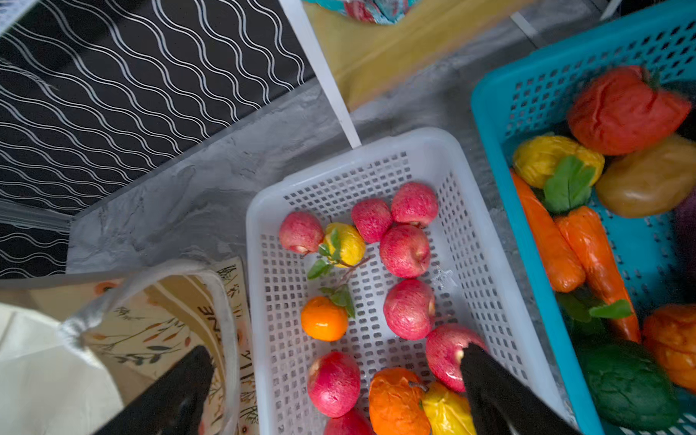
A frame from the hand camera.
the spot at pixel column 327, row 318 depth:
307 mm
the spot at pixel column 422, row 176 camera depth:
321 mm
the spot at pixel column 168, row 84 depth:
451 mm
